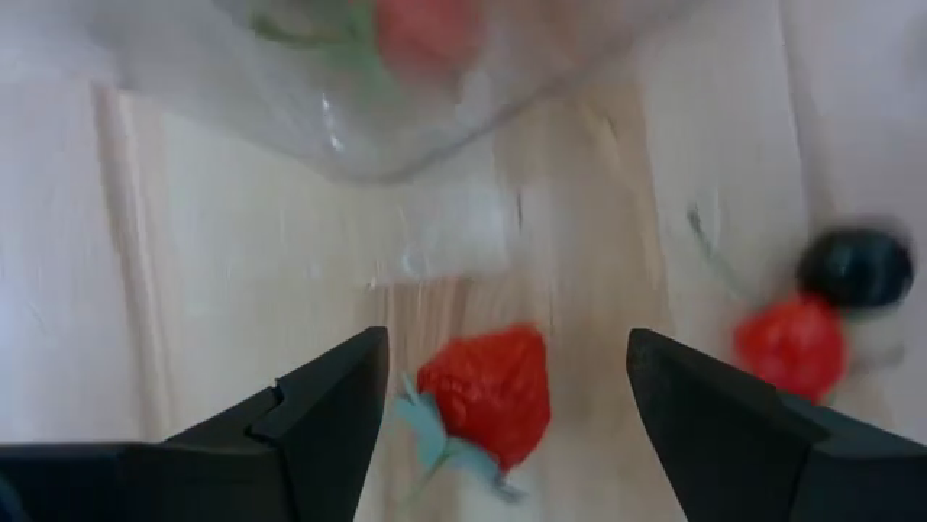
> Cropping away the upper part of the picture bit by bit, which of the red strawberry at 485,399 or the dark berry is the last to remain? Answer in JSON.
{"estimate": "the red strawberry"}
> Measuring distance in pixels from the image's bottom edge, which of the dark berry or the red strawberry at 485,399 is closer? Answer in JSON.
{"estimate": "the red strawberry"}
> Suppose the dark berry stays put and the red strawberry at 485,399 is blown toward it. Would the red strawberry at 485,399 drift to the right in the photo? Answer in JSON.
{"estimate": "yes"}
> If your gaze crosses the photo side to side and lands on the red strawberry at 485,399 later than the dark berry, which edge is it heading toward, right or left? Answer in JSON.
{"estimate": "left"}
